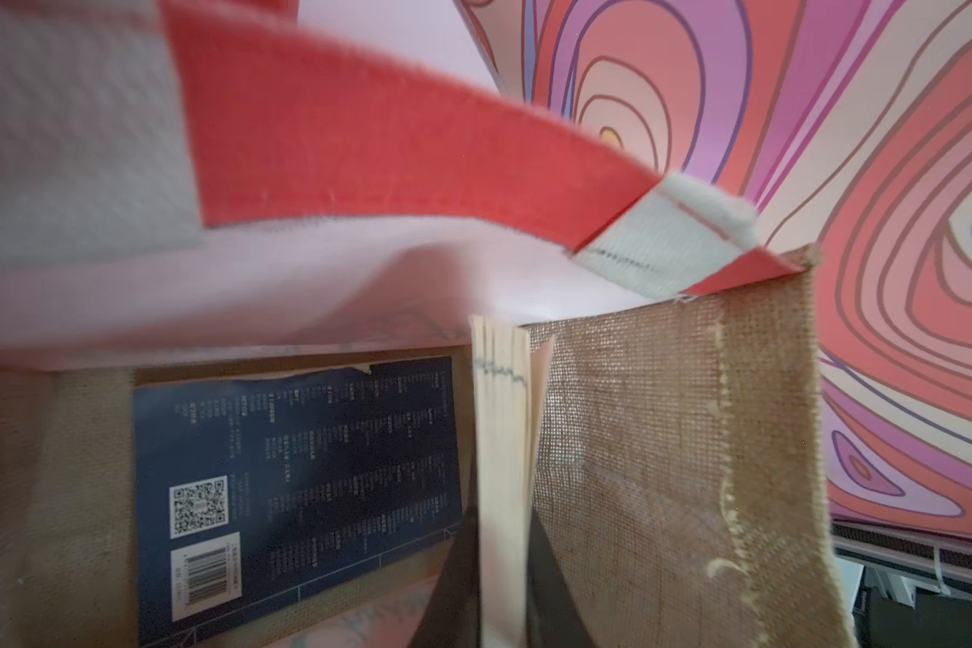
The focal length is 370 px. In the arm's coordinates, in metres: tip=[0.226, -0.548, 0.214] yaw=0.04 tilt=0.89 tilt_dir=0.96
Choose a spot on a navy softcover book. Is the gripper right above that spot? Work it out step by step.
Navy softcover book: at (296, 475)
Where the gripper would land: (327, 452)
Offset right in the image: about -0.018 m
Offset up in the image: about -0.012 m
Image right, in the arm's axes = (cos(yaw), sin(yaw)) = (cos(0.04), sin(0.04)) = (0.999, 0.040)
Image up, in the arm's axes = (-sin(yaw), cos(yaw)) = (-0.040, 0.999)
Move = offset right * image right + offset up * image up = -0.018 * (0.999, 0.040) + (-0.012) * (-0.040, 0.999) = (-0.018, -0.013) m
New position = tip + move = (0.226, -0.548) + (-0.018, -0.013) = (0.208, -0.561) m
Length of the move = sqrt((-0.018)^2 + (-0.013)^2) = 0.022 m
Lined up (within 0.02 m)? 0.022 >= 0.02, so no
